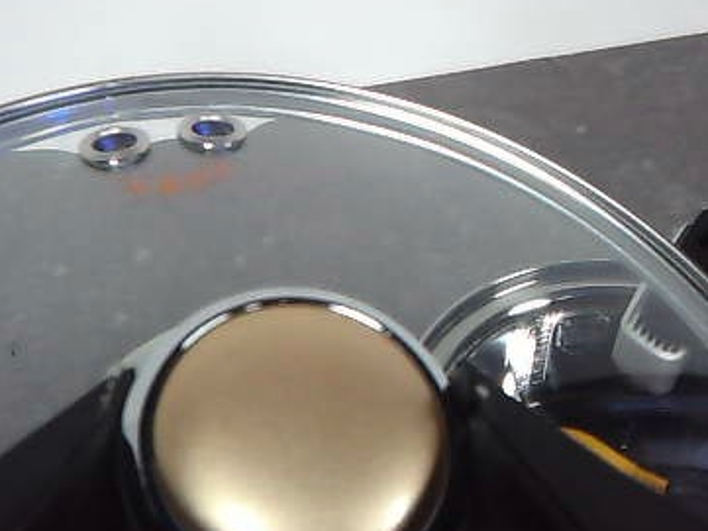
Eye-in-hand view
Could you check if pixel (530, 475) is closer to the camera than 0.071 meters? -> no
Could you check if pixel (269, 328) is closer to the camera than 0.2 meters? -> yes
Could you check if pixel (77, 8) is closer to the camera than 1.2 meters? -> yes
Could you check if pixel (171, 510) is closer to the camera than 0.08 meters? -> no
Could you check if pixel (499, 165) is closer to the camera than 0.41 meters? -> yes
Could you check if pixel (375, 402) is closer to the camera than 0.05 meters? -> no
